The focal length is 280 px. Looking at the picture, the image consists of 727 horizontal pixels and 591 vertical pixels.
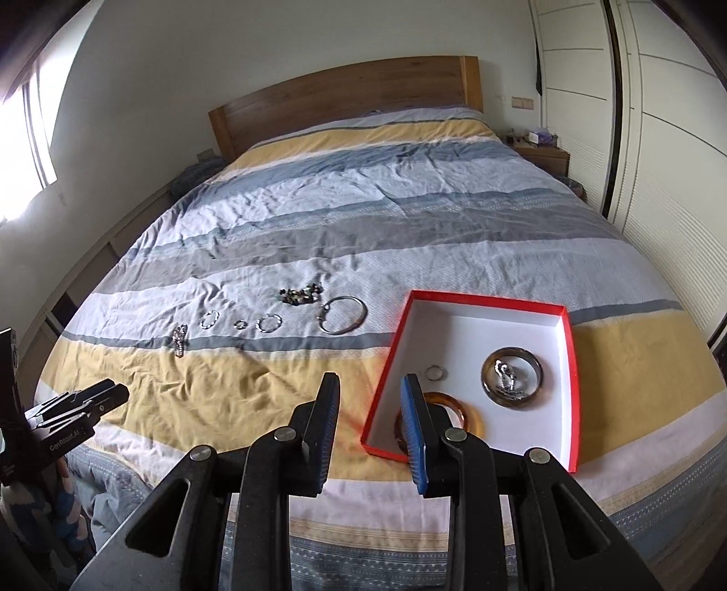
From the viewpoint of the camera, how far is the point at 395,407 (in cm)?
28.6

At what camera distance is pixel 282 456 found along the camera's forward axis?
69 mm

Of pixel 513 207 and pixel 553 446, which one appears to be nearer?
pixel 553 446

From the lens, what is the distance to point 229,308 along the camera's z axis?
451 mm

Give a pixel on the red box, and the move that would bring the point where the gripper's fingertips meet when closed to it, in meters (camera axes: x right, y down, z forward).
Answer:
[570, 346], offset (0.223, 0.004, 0.124)

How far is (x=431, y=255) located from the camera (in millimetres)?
450

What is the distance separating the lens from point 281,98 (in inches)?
55.03

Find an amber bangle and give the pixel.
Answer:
[452,402]

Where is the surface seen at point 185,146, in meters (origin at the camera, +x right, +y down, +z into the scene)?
(-1.472, -1.300, 1.584)

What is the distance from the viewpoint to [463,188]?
26.01 inches

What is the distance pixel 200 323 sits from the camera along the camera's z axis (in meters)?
0.435

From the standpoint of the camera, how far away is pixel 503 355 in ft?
0.987

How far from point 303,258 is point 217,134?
184.9cm

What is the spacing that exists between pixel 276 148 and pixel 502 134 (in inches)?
58.51

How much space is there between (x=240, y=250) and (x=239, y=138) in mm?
1596

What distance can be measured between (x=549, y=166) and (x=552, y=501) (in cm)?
189.2

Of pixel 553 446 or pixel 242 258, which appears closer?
pixel 553 446

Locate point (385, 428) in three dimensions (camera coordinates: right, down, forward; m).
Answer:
(0.016, 0.120, 0.269)

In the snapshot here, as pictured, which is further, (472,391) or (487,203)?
(487,203)
